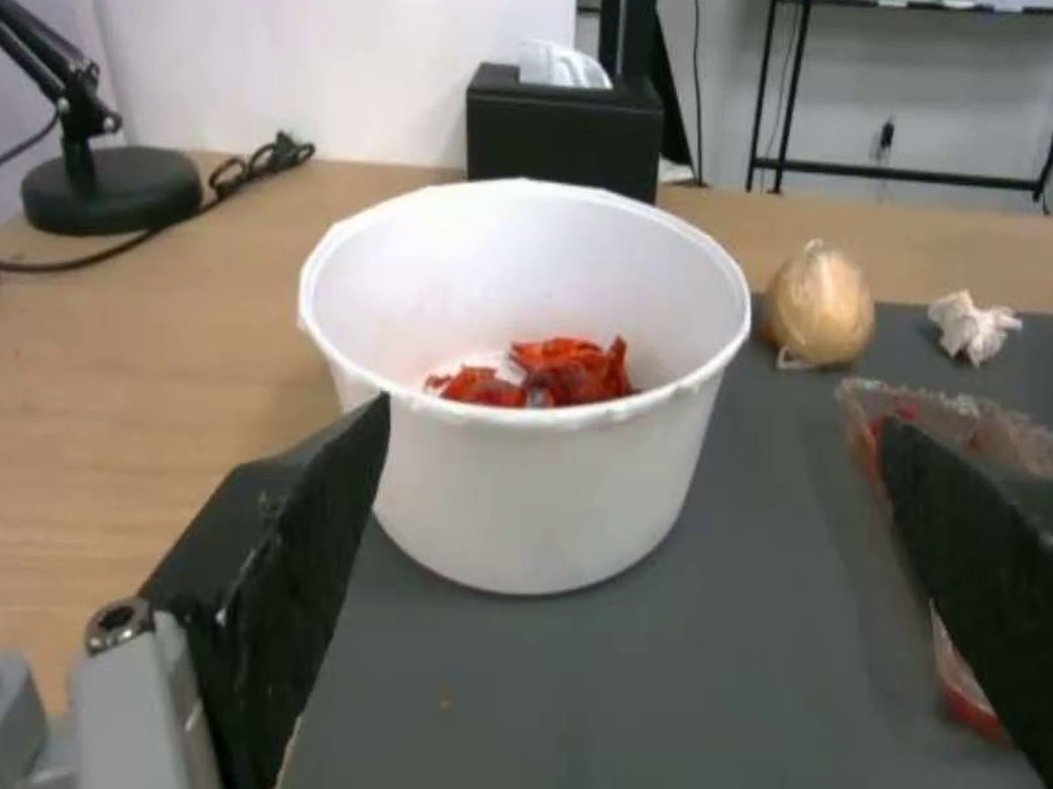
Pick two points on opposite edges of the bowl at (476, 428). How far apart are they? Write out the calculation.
Physical span ≈ 21.6 cm
Opposite edges: (425, 565), (569, 184)
Apparent span = √((569 - 425)² + (565 - 184)²) = 407 px
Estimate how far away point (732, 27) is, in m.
2.809
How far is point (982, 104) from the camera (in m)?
2.919
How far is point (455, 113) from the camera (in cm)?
76.5
